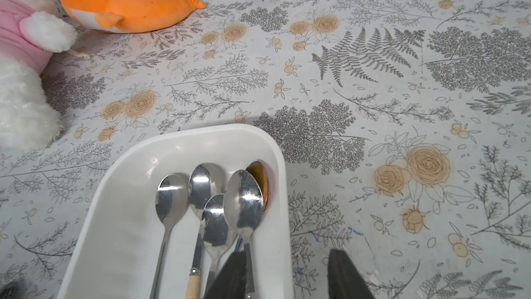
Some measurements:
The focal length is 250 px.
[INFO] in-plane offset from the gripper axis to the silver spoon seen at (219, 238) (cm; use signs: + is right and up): -6.1, -9.8
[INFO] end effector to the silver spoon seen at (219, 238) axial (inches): 3.6
